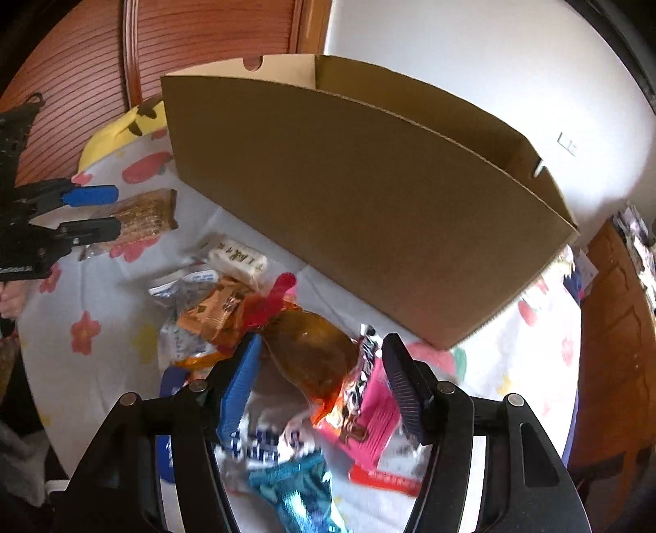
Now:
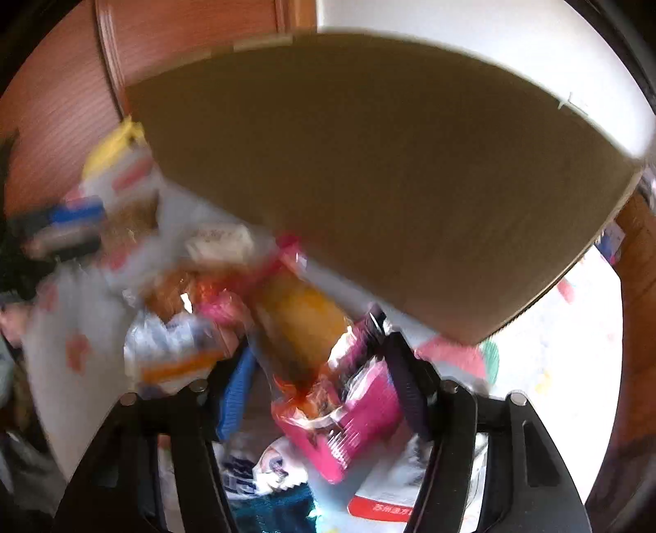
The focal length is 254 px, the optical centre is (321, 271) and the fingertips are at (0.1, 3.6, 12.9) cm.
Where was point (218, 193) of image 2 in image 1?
[232, 204]
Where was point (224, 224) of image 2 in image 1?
[248, 248]
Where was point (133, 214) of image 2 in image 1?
[154, 210]
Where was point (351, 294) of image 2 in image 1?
[351, 307]
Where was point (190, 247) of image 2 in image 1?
[213, 256]
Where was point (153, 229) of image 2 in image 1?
[172, 229]
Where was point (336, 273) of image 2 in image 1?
[339, 286]
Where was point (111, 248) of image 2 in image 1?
[127, 239]
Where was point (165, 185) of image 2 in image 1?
[180, 186]
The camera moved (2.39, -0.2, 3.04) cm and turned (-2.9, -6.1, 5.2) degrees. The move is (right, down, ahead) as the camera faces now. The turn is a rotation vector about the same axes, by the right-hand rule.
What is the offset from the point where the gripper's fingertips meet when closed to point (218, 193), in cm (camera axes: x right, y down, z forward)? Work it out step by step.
Same point in image 1: (232, 204)
Lens distortion: too large to triangulate
Depth ≈ 15.5 cm
Right of the camera ≈ -6.9 cm
Down from the camera ≈ -5.3 cm
From the fingertips = (right, down, depth) − fingertips = (-6.9, -5.3, 15.5) − (0.1, 3.6, 12.9) = (-7.0, -8.9, 2.6) cm
Between the fingers? no
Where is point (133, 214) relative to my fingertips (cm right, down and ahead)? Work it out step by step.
Same point in image 1: (154, 210)
Lens distortion: too large to triangulate
Depth ≈ 16.2 cm
Right of the camera ≈ -15.4 cm
Down from the camera ≈ -4.7 cm
From the fingertips = (right, down, depth) − fingertips = (-15.4, -4.7, 16.2) − (0.1, 3.6, 12.9) = (-15.5, -8.3, 3.3) cm
Between the fingers? no
